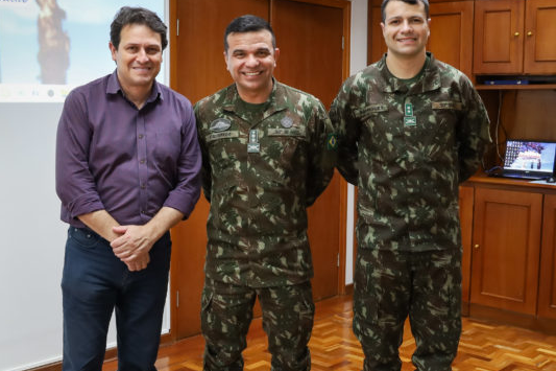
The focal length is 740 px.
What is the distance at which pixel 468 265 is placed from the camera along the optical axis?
4719mm

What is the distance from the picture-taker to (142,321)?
2.46 metres

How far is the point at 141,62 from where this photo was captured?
232cm

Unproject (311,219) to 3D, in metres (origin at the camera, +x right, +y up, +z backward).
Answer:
(0.22, -0.23, -4.99)

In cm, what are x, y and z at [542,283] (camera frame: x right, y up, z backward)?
(155, -58, -444)

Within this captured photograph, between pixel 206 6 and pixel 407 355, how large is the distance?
2.20 m

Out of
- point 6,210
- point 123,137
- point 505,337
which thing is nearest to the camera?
point 123,137

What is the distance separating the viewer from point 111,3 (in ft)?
11.9

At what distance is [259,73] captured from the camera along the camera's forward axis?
2389 mm

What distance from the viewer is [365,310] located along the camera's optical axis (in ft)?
8.63

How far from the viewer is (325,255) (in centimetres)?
512

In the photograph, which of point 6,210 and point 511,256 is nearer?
point 6,210

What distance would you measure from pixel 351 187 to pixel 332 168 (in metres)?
2.61

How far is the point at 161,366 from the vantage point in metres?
3.73

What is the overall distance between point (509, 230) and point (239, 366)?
2505 mm

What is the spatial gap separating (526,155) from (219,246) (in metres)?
2.88

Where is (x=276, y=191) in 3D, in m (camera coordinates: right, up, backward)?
(-0.01, -0.02, -2.43)

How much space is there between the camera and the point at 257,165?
7.97ft

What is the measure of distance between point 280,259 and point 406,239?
1.46ft

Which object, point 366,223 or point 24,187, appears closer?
point 366,223

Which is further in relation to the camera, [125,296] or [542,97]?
[542,97]

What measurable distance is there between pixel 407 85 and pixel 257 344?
2.04 m

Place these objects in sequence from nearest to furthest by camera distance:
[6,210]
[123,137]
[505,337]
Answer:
[123,137] → [6,210] → [505,337]
